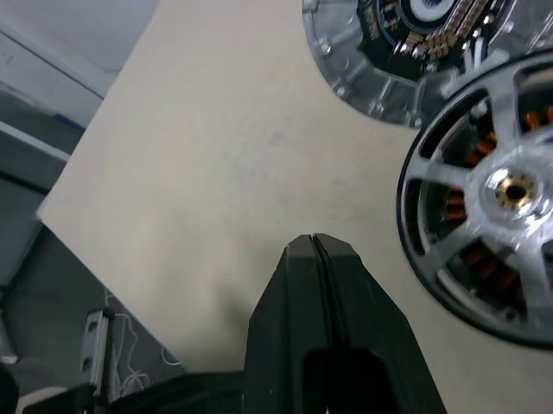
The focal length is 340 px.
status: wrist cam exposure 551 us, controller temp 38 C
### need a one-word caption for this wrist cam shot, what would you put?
Motor

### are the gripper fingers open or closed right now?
The gripper is closed, with its fingertips together.

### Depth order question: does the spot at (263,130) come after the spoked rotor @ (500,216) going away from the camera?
Yes

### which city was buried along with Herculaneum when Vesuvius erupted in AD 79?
Pompeii was buried in that eruption.

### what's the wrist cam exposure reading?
The wrist cam exposure is 551 us.

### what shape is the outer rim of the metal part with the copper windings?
Its outer rim is round.

